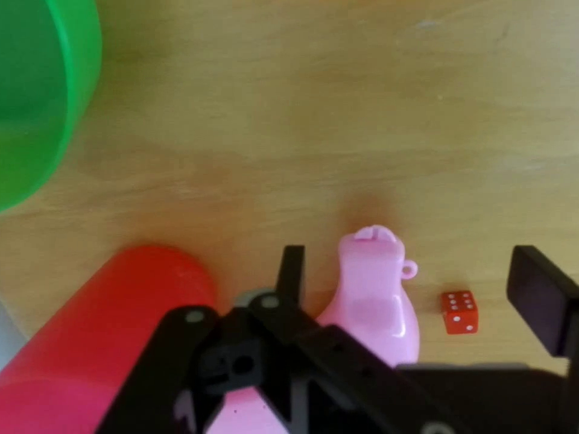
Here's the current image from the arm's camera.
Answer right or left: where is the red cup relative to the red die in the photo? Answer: left
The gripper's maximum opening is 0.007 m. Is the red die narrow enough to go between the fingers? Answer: No.
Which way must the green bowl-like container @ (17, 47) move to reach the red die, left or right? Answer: right
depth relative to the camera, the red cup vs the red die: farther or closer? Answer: closer
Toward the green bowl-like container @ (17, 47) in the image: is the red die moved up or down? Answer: up
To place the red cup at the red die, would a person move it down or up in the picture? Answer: up
